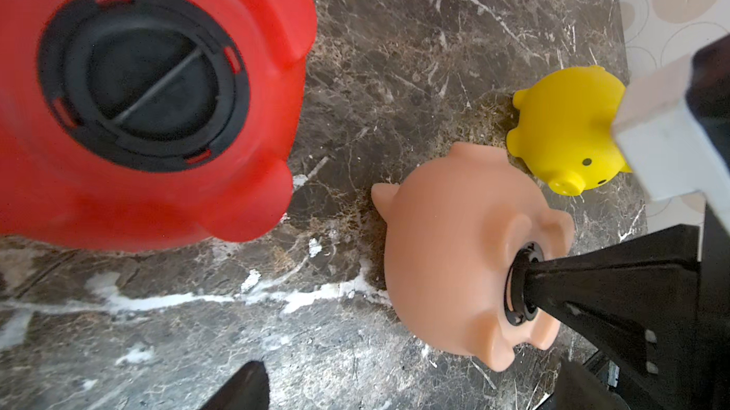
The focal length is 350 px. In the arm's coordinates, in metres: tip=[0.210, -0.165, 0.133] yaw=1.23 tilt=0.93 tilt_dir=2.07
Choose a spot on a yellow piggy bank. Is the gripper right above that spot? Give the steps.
Yellow piggy bank: at (559, 138)
Spot straight below the gripper: (254, 315)
Error right in the picture ~ 0.234 m
Error up in the picture ~ 0.123 m
Picture right, in the arm's axes = (cos(yaw), sin(yaw)) = (cos(1.23), sin(1.23)) = (0.334, 0.942)
Picture up, in the arm's axes = (-sin(yaw), cos(yaw)) = (-0.942, 0.334)
Move = error right * picture right + error up * picture up = 0.234 * (0.334, 0.942) + 0.123 * (-0.942, 0.334) = (-0.038, 0.262) m
New position = tip + move = (0.210, -0.165) + (-0.038, 0.262) = (0.172, 0.097) m
Distance to move = sqrt((-0.038)**2 + 0.262**2) = 0.265 m
Lined up (within 0.02 m)? 0.265 >= 0.02, so no
